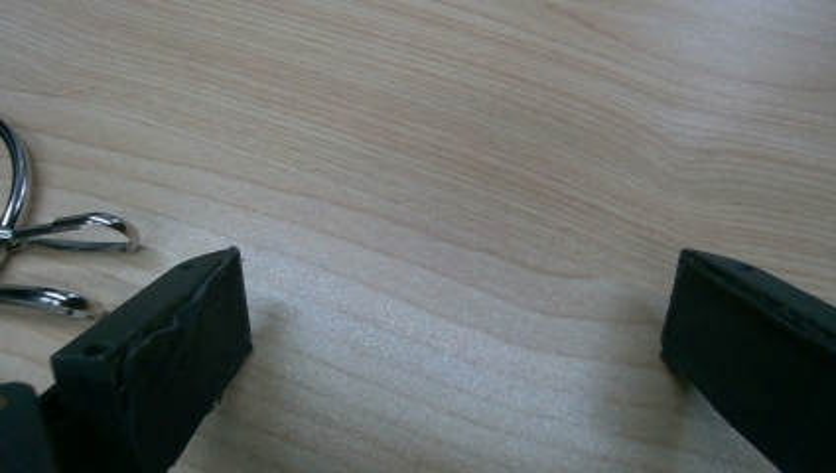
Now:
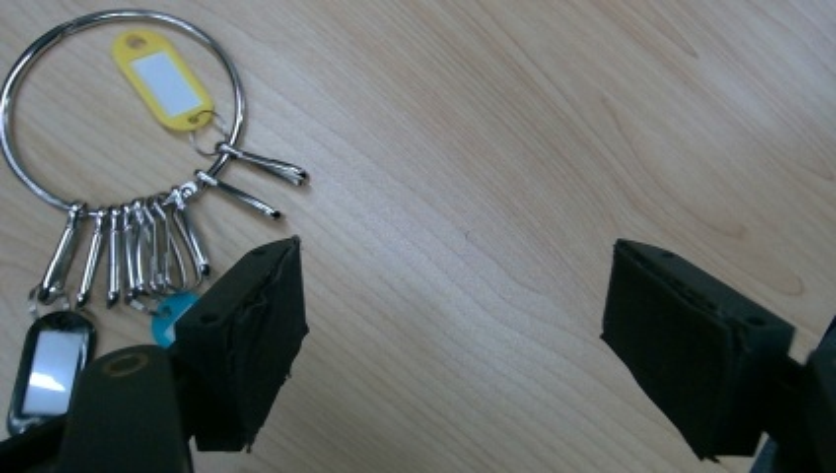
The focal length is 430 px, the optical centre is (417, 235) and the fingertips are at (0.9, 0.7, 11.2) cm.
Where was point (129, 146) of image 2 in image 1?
out of view
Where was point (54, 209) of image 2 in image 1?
out of view
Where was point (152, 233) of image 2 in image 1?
out of view
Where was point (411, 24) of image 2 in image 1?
[262, 16]
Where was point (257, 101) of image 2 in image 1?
[55, 164]
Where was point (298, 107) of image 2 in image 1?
[119, 151]
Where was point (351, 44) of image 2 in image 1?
[186, 60]
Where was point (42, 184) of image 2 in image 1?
out of view
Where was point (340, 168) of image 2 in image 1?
[197, 207]
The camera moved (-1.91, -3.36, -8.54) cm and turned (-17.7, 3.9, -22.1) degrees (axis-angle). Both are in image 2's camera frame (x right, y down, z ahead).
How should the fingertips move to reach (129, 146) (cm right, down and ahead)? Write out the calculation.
Same point in image 1: out of view, so can't triangulate
Depth ≈ 16.8 cm
Right of the camera = (x − centre x) × depth ÷ focal length = (129 − 417) × 16.8 ÷ 430 = -11.3 cm
Down from the camera = (y − centre y) × depth ÷ focal length = (146 − 235) × 16.8 ÷ 430 = -3.5 cm
From the fingertips = (right, down, depth) − fingertips = (-11.3, -3.5, 16.8) − (0.9, 0.7, 11.2) = (-12.2, -4.2, 5.6) cm
Would the fingertips close on that exact spot? no
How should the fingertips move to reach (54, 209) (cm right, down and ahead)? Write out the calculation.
Same point in image 1: out of view, so can't triangulate
Depth ≈ 16.1 cm
Right of the camera = (x − centre x) × depth ÷ focal length = (54 − 417) × 16.1 ÷ 430 = -13.6 cm
Down from the camera = (y − centre y) × depth ÷ focal length = (209 − 235) × 16.1 ÷ 430 = -1.0 cm
From the fingertips = (right, down, depth) − fingertips = (-13.6, -1.0, 16.1) − (0.9, 0.7, 11.2) = (-14.5, -1.7, 4.9) cm
Would the fingertips close on that exact spot? no
